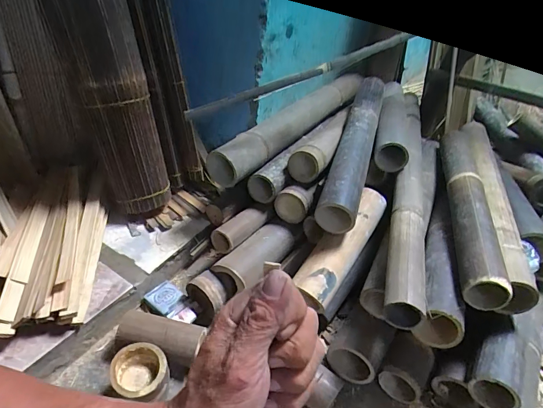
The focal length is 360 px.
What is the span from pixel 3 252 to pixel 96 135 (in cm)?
26.0

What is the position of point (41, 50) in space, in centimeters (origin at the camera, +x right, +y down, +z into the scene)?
(-40.4, -26.9, 63.3)

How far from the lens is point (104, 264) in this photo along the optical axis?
62.6 centimetres

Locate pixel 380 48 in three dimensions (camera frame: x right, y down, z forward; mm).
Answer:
(221, -314, 729)

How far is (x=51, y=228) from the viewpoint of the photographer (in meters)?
0.626

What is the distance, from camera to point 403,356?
1.876 feet

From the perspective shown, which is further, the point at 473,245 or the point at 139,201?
the point at 139,201

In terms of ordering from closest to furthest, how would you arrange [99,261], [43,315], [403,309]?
[403,309] < [43,315] < [99,261]

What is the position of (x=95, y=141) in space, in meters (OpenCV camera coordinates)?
(-0.348, -0.124, 0.710)

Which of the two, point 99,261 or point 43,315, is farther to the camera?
point 99,261

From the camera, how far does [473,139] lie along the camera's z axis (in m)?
0.795

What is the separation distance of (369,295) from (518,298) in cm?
20.2

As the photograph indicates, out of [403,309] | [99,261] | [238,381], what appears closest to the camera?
[238,381]

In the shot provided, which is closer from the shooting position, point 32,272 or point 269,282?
point 269,282

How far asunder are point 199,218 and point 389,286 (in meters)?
0.418

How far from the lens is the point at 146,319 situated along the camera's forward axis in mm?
551

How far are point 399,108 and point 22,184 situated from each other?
847mm

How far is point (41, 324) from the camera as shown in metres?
0.513

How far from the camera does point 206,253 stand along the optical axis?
73.3cm

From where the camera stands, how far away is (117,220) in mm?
717

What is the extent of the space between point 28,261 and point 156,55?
0.421 metres

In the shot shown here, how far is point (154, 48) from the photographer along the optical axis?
0.693 m

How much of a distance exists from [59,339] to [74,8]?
46.4 cm
